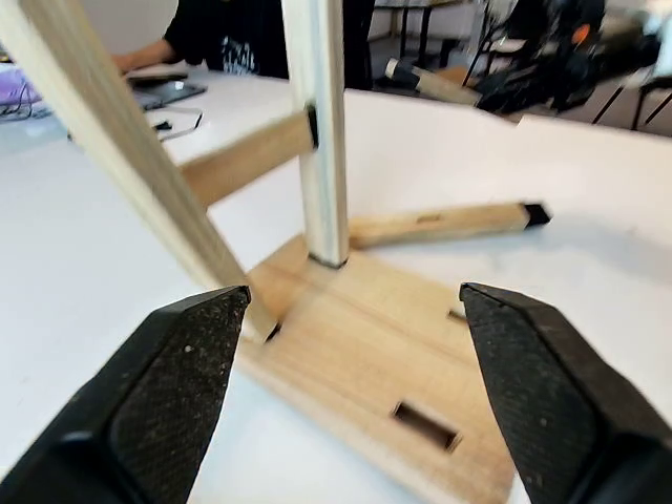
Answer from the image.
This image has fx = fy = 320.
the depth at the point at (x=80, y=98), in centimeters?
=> 11
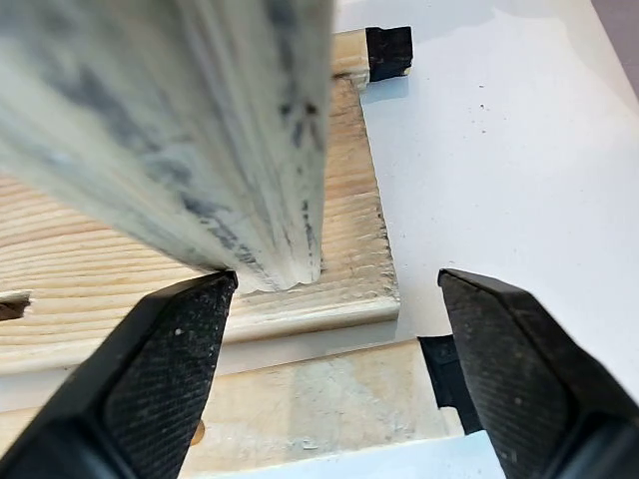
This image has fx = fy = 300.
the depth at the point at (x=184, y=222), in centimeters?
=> 7
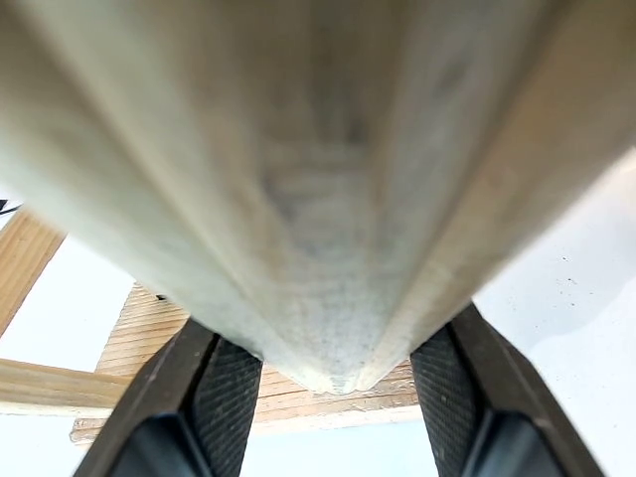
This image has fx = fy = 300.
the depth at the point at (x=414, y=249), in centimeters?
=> 5
